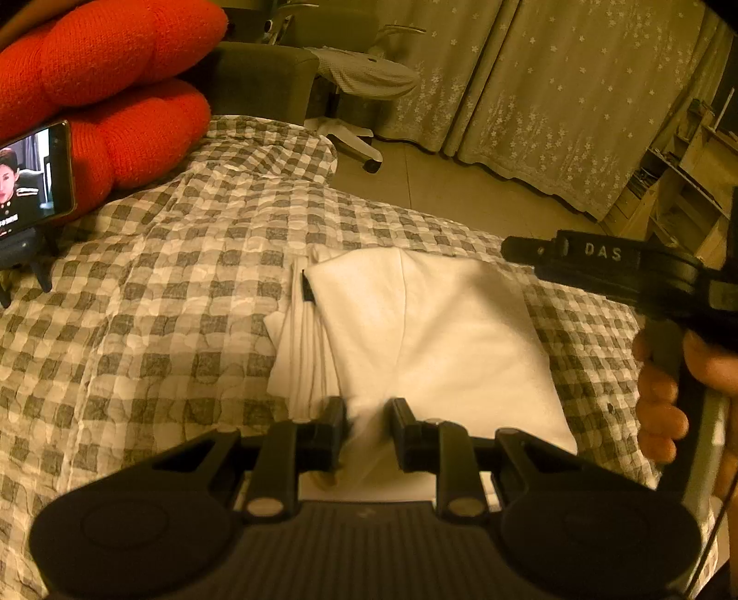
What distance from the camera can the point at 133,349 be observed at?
0.182m

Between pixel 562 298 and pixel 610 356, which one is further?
pixel 562 298

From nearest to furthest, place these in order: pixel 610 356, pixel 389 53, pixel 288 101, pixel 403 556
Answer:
pixel 403 556
pixel 610 356
pixel 288 101
pixel 389 53

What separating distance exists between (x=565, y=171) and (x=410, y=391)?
206.5cm

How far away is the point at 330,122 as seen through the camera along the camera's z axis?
4.168ft

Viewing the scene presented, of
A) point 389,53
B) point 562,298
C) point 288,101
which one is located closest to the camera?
point 562,298

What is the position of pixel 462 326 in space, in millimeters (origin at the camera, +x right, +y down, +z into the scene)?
(64, 0, 218)

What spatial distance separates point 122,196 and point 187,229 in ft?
0.408

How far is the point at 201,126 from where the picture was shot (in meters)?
0.348

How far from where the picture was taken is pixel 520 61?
3.919 ft

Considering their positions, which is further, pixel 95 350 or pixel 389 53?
pixel 389 53

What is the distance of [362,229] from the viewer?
325mm

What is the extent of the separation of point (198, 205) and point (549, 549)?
35.9 centimetres

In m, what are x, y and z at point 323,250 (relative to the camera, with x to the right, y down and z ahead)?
(-0.033, -0.061, 0.277)

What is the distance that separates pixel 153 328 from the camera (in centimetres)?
19.4

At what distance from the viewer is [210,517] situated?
0.175 ft

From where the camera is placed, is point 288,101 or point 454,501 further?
point 288,101

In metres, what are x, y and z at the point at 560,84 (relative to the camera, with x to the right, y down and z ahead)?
(1.021, -1.255, 1.247)

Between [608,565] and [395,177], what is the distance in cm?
149.7

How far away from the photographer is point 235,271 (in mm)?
238

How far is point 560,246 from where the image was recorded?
0.166 m

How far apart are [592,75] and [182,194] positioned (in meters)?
2.032

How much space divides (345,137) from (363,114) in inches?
13.23
